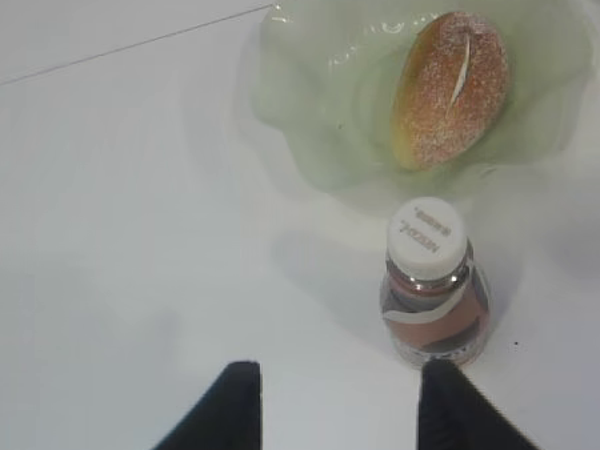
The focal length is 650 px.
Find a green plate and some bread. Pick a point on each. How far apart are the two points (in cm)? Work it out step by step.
Green plate: at (299, 97), depth ~ 46.0 cm
Bread: at (452, 85), depth ~ 40.3 cm
Gap in the image plane ~ 9.7 cm
Depth gap = 46.0 - 40.3 = 5.7 cm
Straight-line distance = sqrt(gap in the image plane**2 + depth gap**2) = sqrt(9.7**2 + 5.7**2) = 11.3 cm
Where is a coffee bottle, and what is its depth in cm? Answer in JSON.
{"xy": [435, 292], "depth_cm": 27.9}
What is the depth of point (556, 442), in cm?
37.2
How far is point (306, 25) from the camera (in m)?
0.47
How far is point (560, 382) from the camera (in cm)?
38.4
